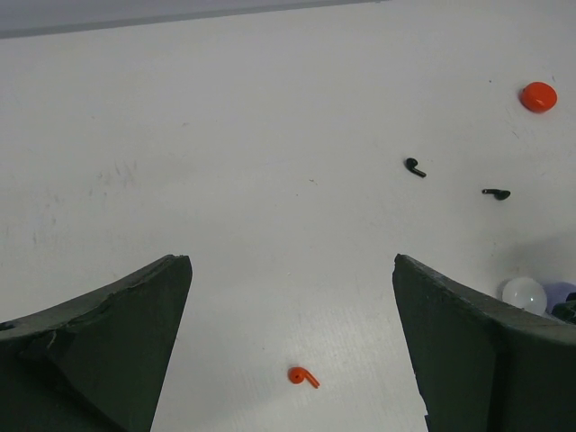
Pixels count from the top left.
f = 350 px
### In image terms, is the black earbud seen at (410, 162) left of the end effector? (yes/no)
no

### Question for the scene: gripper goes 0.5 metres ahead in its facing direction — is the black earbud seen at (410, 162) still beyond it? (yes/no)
no

